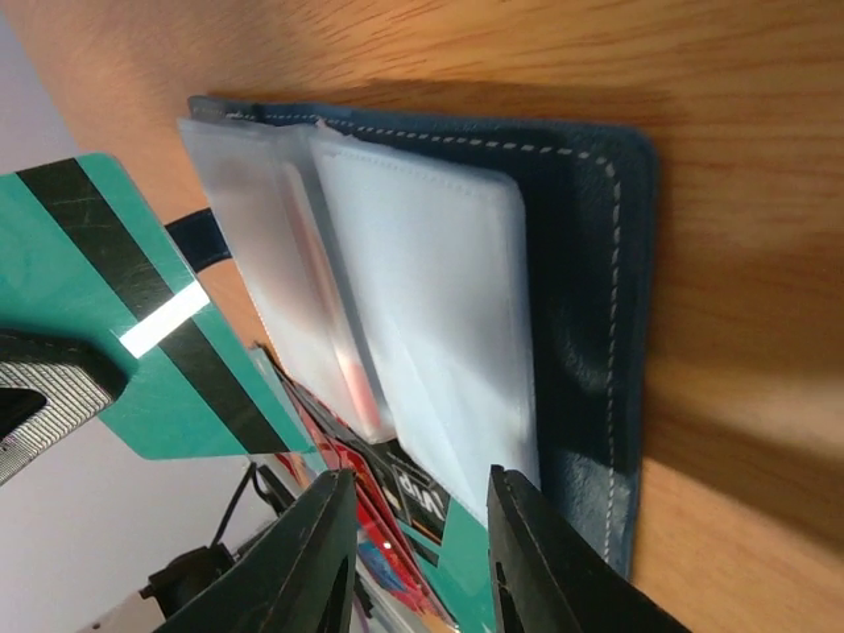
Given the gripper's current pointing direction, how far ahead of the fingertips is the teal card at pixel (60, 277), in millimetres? approx. 24 mm
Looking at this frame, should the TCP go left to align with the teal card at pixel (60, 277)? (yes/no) yes
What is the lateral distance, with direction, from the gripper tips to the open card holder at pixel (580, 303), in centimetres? 2.3 cm to the right
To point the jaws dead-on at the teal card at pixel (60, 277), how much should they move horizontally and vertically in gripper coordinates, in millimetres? 73 mm to the left, 34 mm up
